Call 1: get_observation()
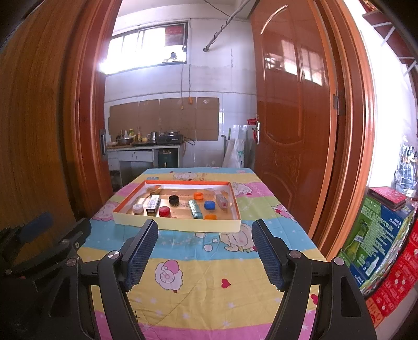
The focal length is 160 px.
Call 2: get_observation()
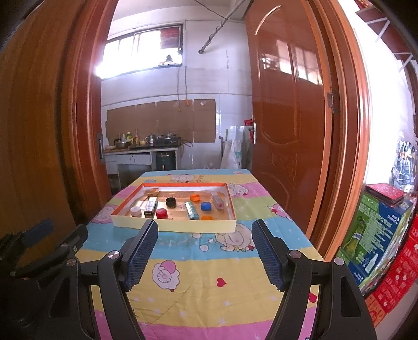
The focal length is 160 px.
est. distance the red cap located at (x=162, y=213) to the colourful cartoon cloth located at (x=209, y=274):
8.4 inches
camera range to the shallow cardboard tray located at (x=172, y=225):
13.2 inches
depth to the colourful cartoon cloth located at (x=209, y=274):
9.1 inches
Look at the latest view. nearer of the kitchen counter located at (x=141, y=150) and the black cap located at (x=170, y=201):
the black cap
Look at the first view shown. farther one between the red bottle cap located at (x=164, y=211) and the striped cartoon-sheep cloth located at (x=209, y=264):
the red bottle cap
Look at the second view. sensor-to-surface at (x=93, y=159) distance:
15.8 inches
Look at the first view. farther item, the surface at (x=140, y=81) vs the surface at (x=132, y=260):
the surface at (x=140, y=81)
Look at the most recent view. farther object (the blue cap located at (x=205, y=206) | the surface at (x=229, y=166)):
the surface at (x=229, y=166)
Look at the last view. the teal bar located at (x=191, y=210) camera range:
16.0 inches
